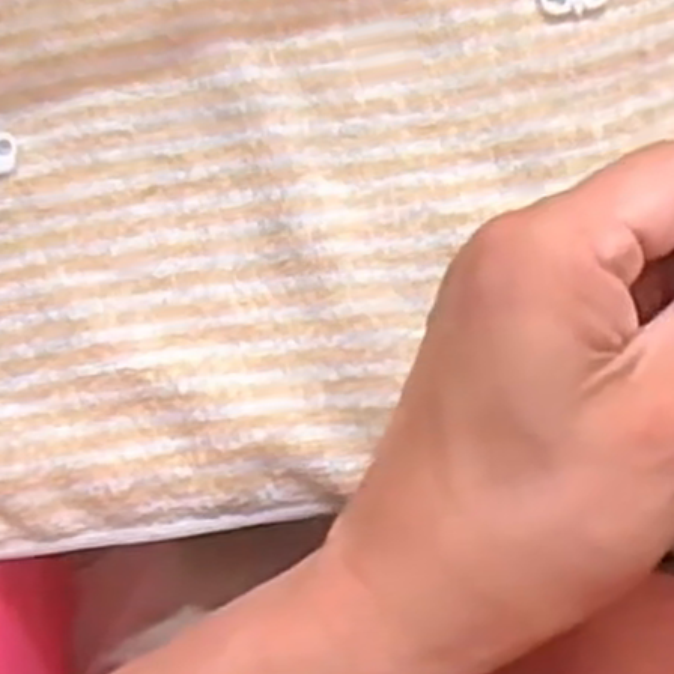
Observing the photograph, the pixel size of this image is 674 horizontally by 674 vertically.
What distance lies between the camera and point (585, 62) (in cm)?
33.2

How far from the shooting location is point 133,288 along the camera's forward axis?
333 millimetres

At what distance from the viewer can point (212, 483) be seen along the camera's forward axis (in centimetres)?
33.0

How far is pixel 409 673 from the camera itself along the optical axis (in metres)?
0.25

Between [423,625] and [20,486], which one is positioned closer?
[423,625]

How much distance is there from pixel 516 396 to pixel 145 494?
13.3 cm

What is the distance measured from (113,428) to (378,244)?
0.09 metres

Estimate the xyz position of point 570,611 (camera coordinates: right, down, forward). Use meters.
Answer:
(0.047, 0.056, 0.247)

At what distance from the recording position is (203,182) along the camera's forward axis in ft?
1.10

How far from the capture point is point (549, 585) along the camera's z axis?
243 millimetres

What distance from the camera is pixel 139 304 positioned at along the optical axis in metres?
0.33

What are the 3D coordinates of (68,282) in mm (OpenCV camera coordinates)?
(-79, -16, 332)

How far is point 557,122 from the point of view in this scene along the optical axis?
1.094 feet

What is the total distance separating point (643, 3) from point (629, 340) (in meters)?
0.13

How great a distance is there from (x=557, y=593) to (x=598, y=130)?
0.14m

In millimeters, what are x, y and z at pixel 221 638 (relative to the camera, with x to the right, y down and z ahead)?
(-27, 69, 267)

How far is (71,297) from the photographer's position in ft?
1.09

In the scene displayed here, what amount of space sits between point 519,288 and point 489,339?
12 millimetres

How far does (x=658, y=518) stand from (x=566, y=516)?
20 millimetres
